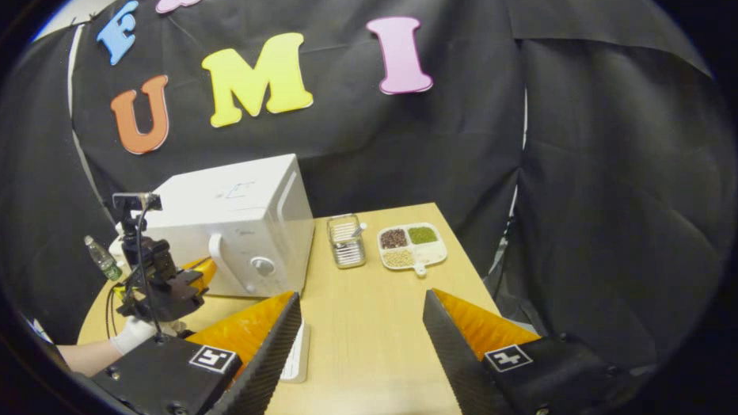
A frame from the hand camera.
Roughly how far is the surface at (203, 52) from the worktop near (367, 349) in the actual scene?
about 41.3 in
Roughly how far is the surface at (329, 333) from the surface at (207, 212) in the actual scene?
about 13.4 in
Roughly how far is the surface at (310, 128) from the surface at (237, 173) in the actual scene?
about 12.1 in
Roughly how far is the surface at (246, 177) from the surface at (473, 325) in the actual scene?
about 21.8 in
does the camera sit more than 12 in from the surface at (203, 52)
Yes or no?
yes
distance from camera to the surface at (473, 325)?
about 3.9 in
